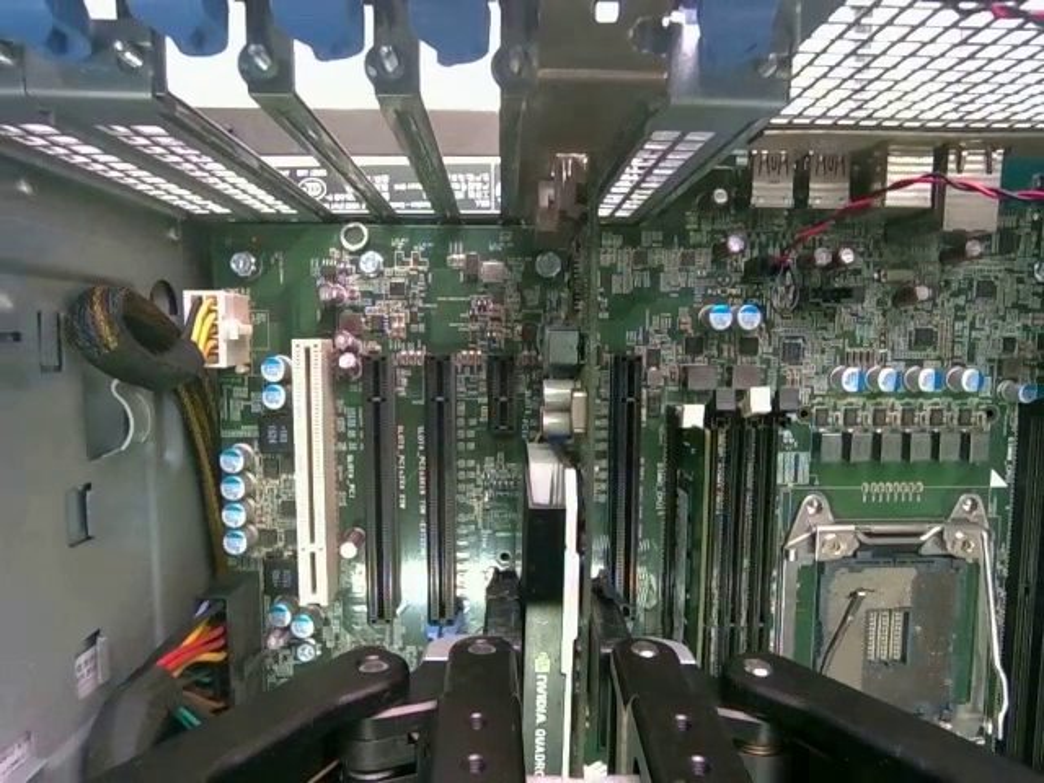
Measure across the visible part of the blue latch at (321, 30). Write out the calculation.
True size ≈ 1.2 cm
Edges: (283, 30), (362, 30)
Size in the image = 362 - 283 = 79 px
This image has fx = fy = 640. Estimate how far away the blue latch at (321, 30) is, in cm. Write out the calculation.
Distance = focal length · true size / size in the image = 640 · 1.2 / 79 = 9.7 cm
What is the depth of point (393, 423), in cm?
21.5
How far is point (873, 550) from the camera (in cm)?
22.3
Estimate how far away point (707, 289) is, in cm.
21.5
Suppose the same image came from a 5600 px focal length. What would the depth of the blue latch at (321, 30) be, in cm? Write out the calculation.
Distance = focal length · true size / size in the image = 5600 · 1.2 / 79 = 85.1 cm
